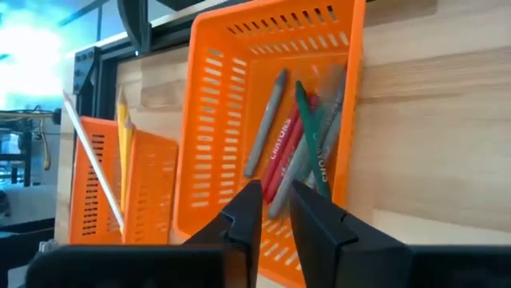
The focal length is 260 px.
The side of the gripper that the orange bin @ <148, 213> is on is the left.
According to the wrist camera, the orange bin @ <148, 213> sits relative to the claw's center line at 91 mm down.
Along the gripper's pointing direction, the orange bin @ <148, 213> lies ahead of the fingertips by 111 mm.
